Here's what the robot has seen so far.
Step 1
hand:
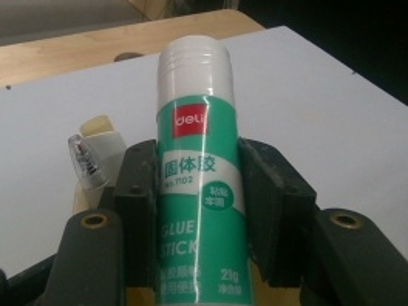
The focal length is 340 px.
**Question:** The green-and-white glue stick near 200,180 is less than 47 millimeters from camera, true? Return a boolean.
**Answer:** false

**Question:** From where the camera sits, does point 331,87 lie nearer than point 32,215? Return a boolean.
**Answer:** false

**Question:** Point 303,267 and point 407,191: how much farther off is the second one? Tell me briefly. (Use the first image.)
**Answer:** The gap is 246 millimeters.

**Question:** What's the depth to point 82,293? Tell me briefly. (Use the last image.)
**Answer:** Around 52 millimeters.

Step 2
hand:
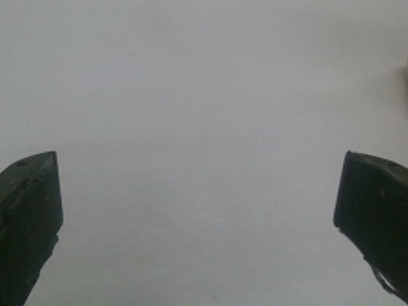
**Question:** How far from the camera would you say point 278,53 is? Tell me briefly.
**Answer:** Its depth is about 265 millimeters.

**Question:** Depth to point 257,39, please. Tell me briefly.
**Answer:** Close to 272 millimeters.

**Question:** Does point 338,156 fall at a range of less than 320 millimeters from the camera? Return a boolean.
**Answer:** true

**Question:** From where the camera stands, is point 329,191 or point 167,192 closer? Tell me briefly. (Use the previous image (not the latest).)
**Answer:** Point 167,192 is closest.

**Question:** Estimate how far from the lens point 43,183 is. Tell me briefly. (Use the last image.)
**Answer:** Roughly 82 millimeters.

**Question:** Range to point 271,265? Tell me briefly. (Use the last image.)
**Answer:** Looks like 152 millimeters.

